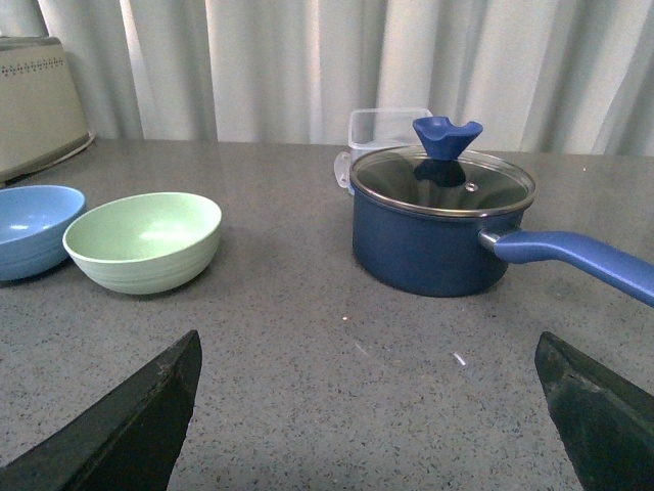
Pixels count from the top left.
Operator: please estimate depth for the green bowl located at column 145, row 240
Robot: Approximately 425 mm.
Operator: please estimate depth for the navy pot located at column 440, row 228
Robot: Approximately 326 mm.
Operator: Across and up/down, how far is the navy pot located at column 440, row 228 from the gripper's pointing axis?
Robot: To line the gripper up with the navy pot located at column 440, row 228 in its own frame, it should move 82 mm right and 78 mm down.
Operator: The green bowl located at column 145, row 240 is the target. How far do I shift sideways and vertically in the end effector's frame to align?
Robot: The gripper should go 200 mm left and 134 mm down.
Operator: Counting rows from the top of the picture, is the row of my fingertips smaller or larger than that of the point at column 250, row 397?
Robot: The row number is smaller for the fingertips.
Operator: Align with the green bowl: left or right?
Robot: For the green bowl, it's left.
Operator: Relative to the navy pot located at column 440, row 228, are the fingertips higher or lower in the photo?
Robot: In the photo, the fingertips appear lower than the navy pot located at column 440, row 228.
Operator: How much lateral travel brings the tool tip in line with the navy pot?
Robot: Around 82 mm right.
